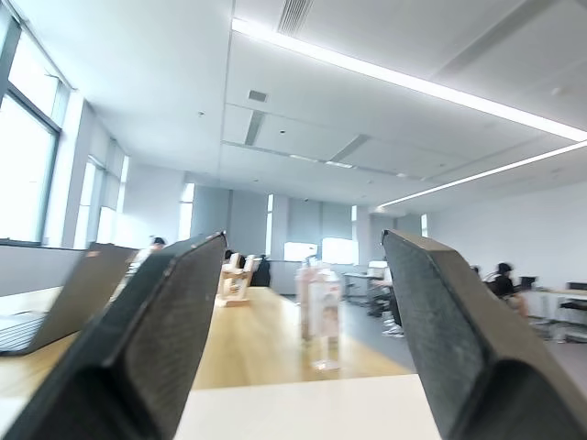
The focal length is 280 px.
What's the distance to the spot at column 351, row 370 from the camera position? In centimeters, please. About 52.3 centimeters.
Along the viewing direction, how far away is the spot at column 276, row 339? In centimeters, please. About 69.5 centimeters.
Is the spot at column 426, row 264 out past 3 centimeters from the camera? Yes.
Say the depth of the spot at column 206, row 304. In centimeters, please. About 8.9 centimeters.
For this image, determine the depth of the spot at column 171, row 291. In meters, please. About 0.073 meters.
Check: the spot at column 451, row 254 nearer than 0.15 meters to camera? Yes.
